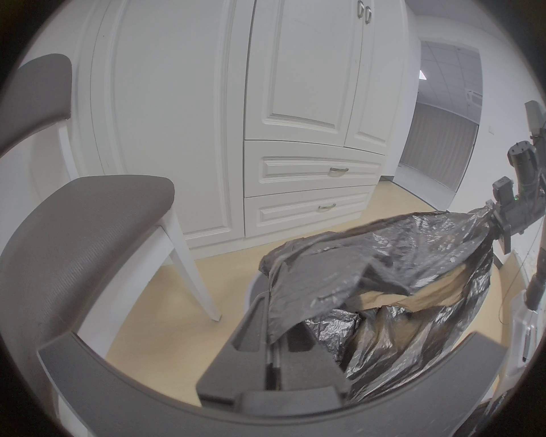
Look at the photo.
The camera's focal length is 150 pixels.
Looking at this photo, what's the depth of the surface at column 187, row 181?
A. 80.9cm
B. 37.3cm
B.
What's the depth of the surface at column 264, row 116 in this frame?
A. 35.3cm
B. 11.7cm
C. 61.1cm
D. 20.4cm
A.
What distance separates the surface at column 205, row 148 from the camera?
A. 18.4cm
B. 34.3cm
B.
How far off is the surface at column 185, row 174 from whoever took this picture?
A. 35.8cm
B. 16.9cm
A.
